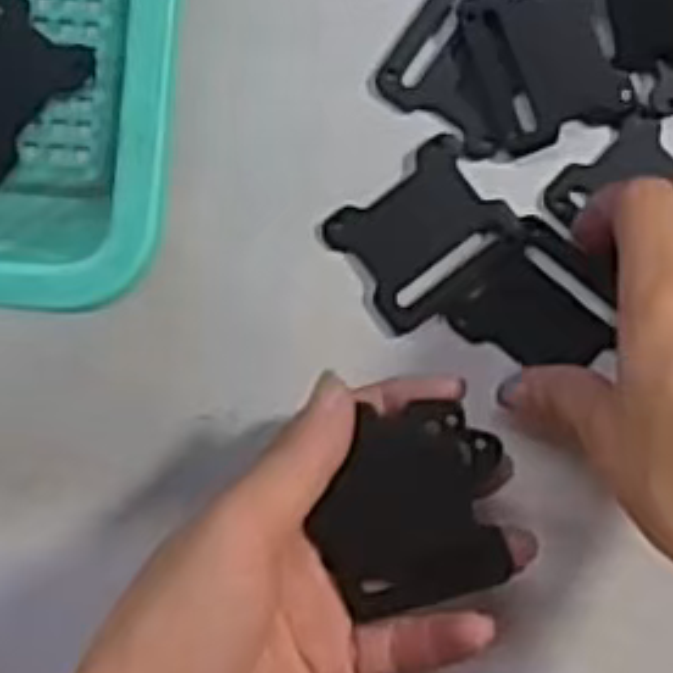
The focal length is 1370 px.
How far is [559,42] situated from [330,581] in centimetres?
17.6

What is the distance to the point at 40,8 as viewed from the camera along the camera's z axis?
418 mm

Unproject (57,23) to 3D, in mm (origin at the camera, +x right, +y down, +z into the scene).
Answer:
(-85, -96, 419)

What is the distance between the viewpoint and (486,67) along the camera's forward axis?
41.4 centimetres

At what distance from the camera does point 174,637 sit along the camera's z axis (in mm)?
350

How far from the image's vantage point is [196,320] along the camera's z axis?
1.399 feet

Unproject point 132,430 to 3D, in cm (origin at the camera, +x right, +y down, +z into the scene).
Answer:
(-6.3, 2.9, 43.2)

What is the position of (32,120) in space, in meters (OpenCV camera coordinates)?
(-0.093, -0.067, 0.424)

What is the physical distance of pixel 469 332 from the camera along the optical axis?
1.407 ft

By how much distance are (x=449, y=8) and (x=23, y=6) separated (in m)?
0.130

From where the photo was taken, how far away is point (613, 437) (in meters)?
0.358

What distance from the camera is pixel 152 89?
322 mm

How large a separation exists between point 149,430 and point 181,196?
0.241 ft

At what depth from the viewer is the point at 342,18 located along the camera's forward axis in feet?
1.373

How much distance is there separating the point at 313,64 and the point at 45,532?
171 millimetres

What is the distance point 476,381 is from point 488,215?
5.2cm

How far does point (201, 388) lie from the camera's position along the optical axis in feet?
1.413

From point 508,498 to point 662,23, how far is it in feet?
0.510
